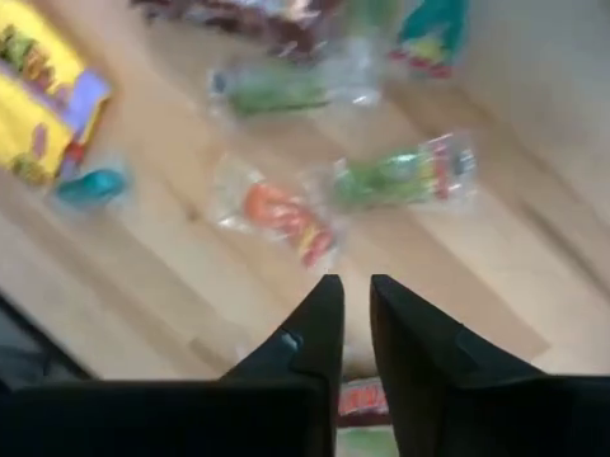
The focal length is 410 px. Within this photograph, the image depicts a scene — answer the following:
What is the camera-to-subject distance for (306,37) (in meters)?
0.176

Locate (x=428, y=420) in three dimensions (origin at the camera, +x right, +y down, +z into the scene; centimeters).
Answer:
(2.1, 3.2, 6.8)

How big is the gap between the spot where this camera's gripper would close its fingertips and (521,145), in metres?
0.114

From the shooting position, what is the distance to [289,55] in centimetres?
18.3

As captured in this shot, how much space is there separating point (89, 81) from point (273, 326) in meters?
0.172

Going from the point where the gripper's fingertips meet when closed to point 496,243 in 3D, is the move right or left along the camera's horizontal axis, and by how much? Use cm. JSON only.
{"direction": "right", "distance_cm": 7.5}

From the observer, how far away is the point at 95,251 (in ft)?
0.932

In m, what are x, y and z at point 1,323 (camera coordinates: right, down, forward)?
(-0.244, 0.077, 0.344)

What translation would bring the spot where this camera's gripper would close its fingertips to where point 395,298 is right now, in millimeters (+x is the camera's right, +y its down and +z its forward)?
(4, -2, -19)

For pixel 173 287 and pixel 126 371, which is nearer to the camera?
pixel 173 287

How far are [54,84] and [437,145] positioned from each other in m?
0.207

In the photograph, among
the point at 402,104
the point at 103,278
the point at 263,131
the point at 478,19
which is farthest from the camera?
the point at 103,278

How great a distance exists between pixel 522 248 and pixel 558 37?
0.091m

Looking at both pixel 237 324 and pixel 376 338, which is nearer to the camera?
pixel 376 338

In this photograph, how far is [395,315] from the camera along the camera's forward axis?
0.271 ft

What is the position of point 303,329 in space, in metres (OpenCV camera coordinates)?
(0.000, 0.018, 0.074)

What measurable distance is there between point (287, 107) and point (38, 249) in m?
0.220

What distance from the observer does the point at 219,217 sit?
0.789ft

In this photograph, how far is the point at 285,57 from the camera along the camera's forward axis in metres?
0.190

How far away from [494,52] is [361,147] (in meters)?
0.069

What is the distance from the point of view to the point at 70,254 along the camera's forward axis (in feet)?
0.963

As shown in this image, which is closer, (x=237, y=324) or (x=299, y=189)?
(x=299, y=189)

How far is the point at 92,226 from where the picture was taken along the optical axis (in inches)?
10.91

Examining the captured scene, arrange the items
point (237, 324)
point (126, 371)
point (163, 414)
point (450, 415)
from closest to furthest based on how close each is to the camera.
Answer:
point (163, 414)
point (450, 415)
point (237, 324)
point (126, 371)

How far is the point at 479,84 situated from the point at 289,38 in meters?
0.084

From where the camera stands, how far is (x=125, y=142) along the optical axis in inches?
9.60

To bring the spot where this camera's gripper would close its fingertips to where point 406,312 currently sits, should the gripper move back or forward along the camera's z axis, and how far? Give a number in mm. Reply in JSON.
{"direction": "back", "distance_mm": 27}
